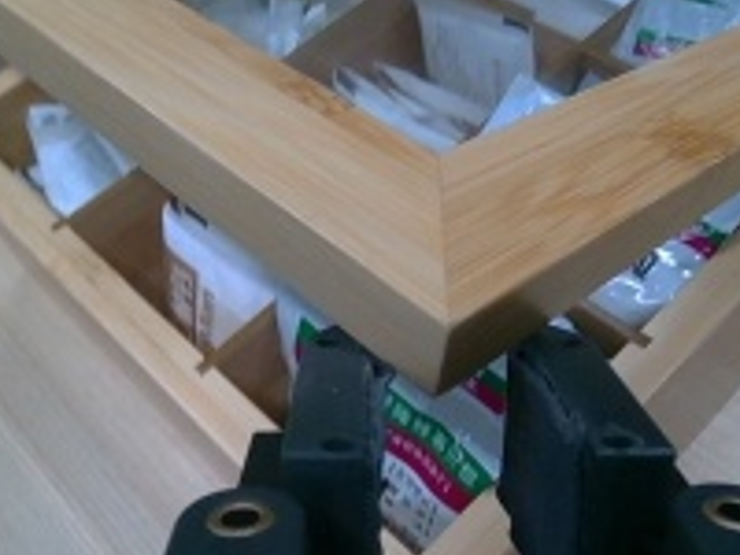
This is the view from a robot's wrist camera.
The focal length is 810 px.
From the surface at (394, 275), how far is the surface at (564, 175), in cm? 3.6
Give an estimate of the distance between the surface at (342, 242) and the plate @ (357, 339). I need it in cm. not found
